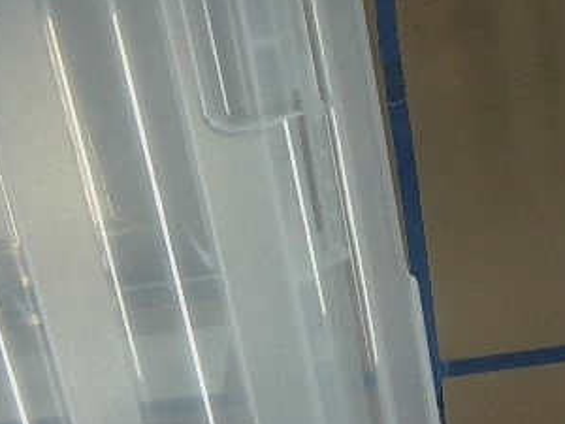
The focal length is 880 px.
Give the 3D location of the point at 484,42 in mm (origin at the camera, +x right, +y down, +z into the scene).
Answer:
(102, -86, 431)

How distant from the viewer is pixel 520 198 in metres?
0.457

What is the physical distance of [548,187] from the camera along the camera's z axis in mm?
453

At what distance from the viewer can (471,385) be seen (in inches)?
19.47

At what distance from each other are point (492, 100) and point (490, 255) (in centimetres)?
8.5

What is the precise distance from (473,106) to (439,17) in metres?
0.049

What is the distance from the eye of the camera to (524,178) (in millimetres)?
453

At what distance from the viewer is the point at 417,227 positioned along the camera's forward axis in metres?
0.468

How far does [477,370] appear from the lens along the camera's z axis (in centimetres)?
49.1

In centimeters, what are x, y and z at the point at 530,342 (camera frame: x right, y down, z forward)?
(13.7, 7.2, 48.3)

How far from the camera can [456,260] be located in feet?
1.546

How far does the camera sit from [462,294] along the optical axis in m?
0.477

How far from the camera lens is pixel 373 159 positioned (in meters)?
0.286

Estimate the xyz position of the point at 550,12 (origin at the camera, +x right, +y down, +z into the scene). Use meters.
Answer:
(0.134, -0.100, 0.423)
